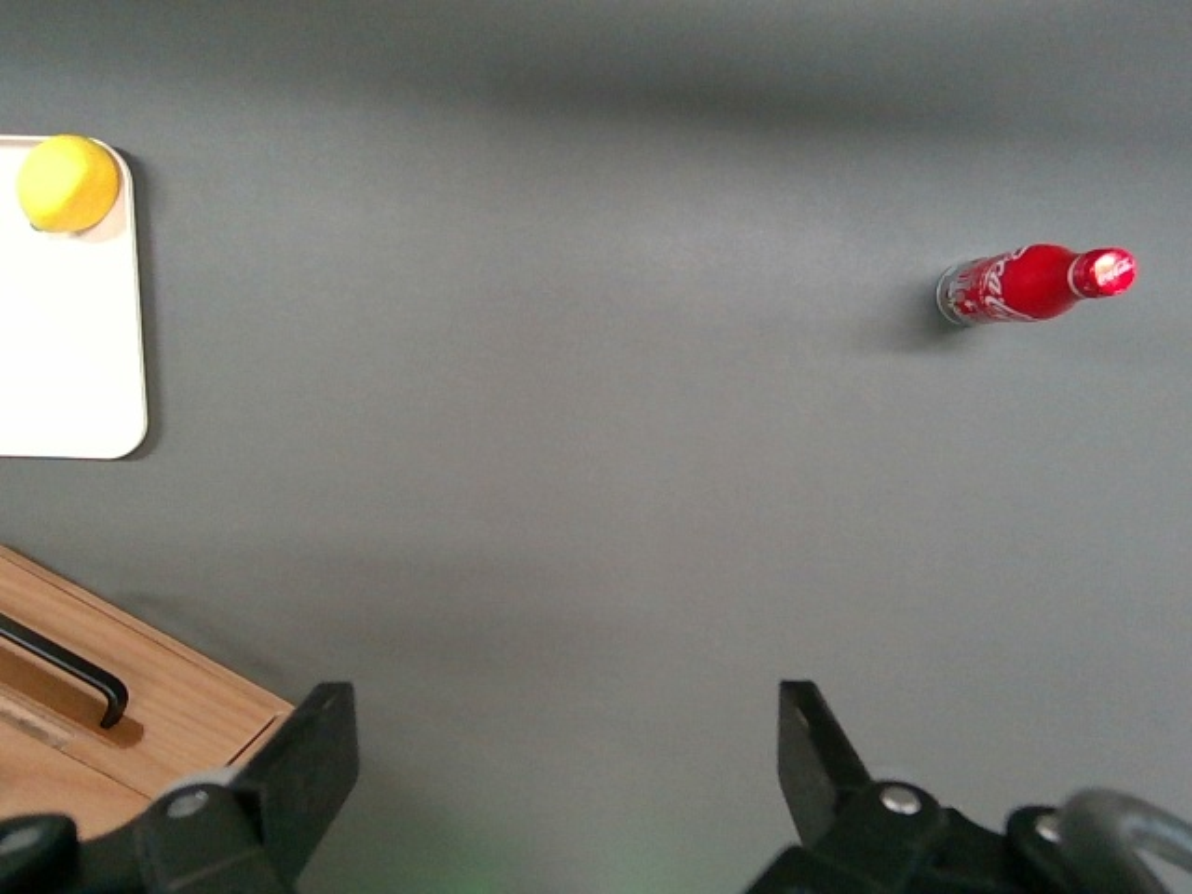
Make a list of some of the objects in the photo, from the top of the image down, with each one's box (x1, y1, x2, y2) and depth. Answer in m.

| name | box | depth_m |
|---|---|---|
| yellow lemon | [17, 134, 119, 233] | 0.546 |
| white tray | [0, 136, 147, 458] | 0.609 |
| red coca-cola bottle | [937, 244, 1136, 326] | 0.460 |
| wooden drawer cabinet | [0, 548, 291, 836] | 0.547 |

